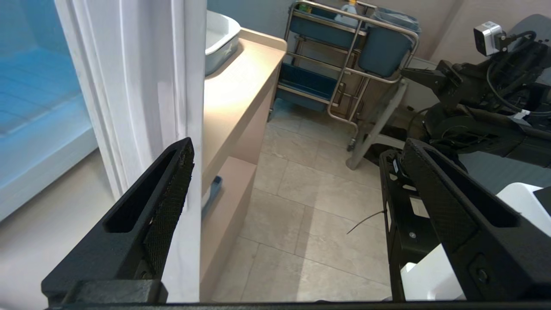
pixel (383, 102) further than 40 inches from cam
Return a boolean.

True

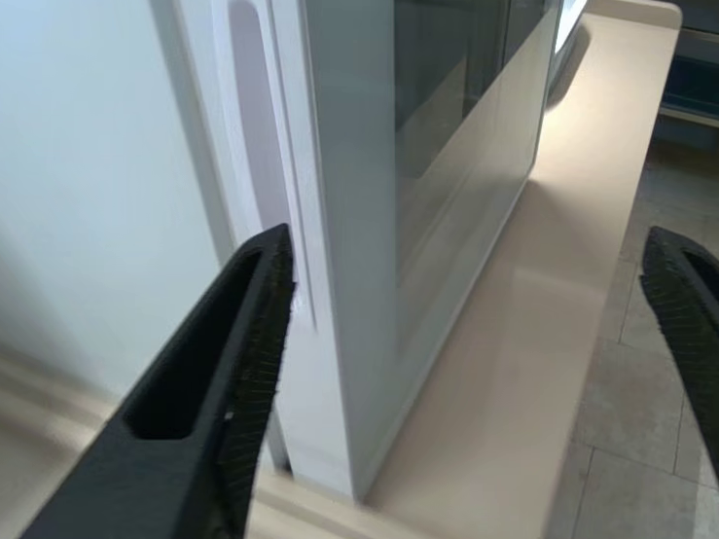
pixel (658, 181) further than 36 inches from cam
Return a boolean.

True

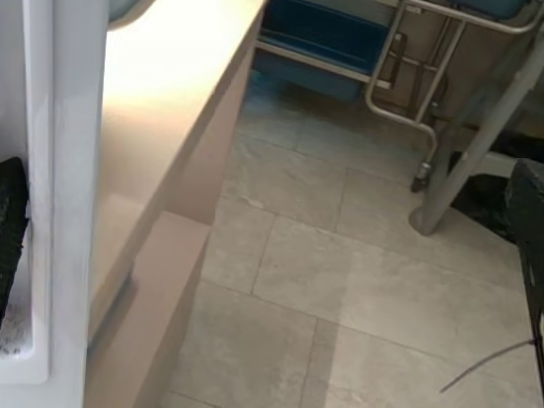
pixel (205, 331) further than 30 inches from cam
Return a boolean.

True

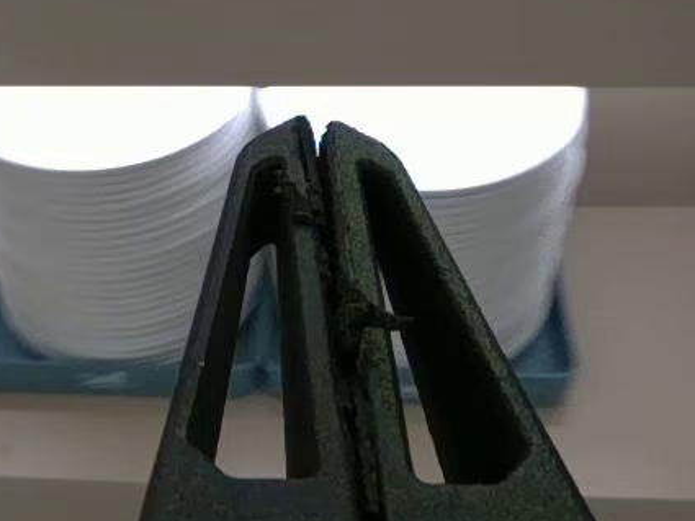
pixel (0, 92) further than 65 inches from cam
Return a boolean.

False

